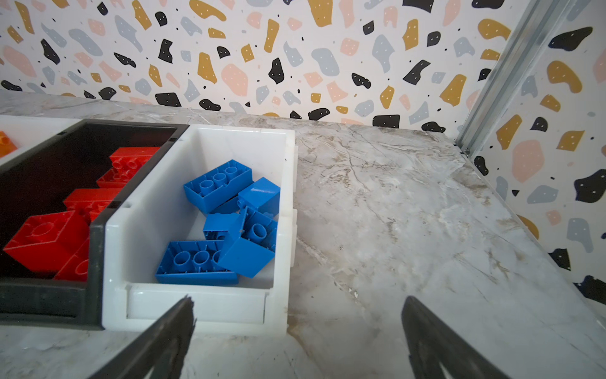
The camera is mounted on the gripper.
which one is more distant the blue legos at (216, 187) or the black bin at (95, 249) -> blue legos
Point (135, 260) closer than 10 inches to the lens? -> Yep
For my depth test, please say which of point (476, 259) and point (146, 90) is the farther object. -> point (146, 90)
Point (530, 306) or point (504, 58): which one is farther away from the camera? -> point (504, 58)
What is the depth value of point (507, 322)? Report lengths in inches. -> 7.1
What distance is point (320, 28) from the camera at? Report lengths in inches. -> 15.0
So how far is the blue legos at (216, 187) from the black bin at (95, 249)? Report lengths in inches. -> 4.1
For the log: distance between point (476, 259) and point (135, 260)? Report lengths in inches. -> 12.3
